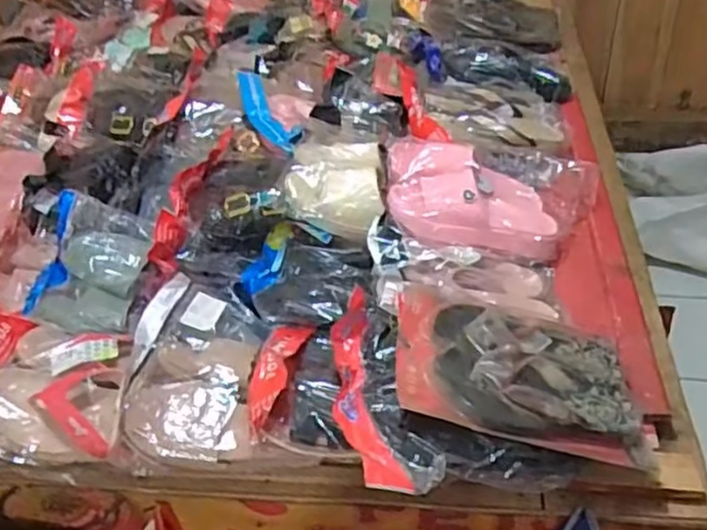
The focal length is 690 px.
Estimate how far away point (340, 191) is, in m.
0.99
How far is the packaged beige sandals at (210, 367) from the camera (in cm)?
81.7
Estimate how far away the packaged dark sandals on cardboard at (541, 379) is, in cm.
78.1
